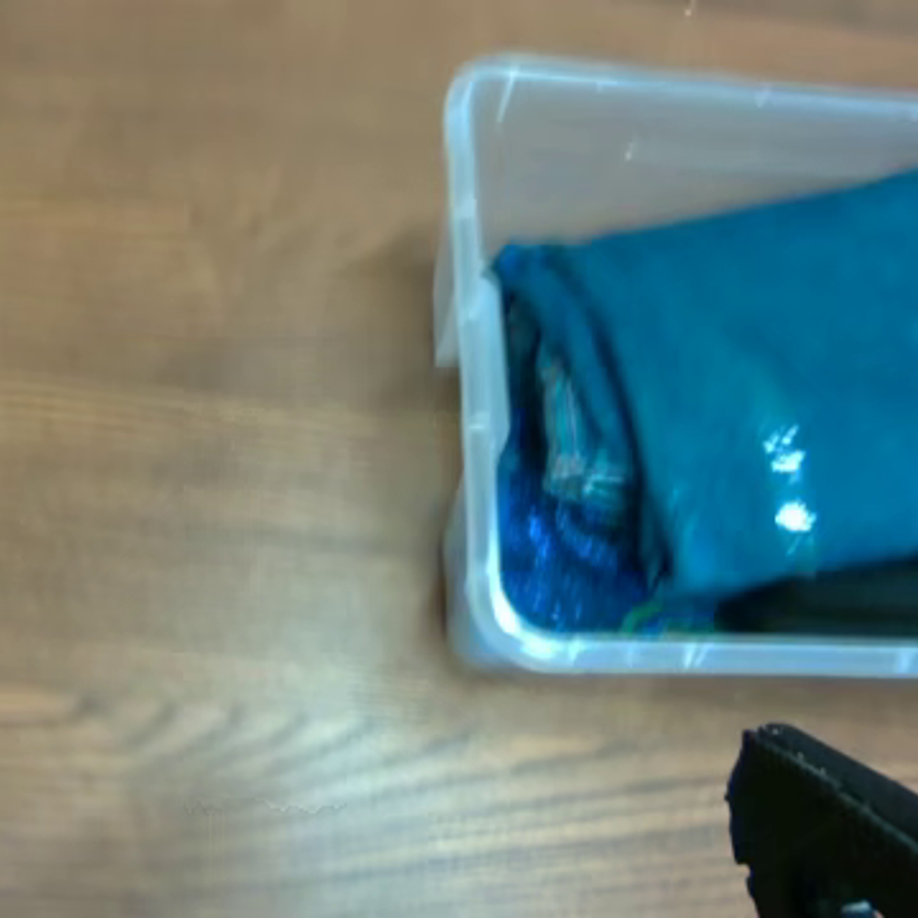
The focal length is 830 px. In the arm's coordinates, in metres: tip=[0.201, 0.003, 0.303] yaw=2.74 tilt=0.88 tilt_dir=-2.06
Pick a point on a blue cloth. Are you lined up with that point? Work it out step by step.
Blue cloth: at (865, 355)
Where the gripper would land if lowered straight down: (271, 810)
Offset right in the picture ≈ 0.233 m
Offset up in the picture ≈ 0.173 m
Picture right, in the arm's axes = (cos(yaw), sin(yaw)) = (cos(2.74), sin(2.74)) = (-0.920, 0.391)
Picture up, in the arm's axes = (-sin(yaw), cos(yaw)) = (-0.391, -0.920)
Move = offset right · picture right + offset up · picture up = 0.233 · (-0.920, 0.391) + 0.173 · (-0.391, -0.920) = (-0.282, -0.068) m
New position = tip + move = (0.201, 0.003) + (-0.282, -0.068) = (-0.081, -0.065) m
Length of the move = √((-0.282)² + (-0.068)²) = 0.290 m
Lined up (within 0.02 m)? 0.290 ≥ 0.02, so no
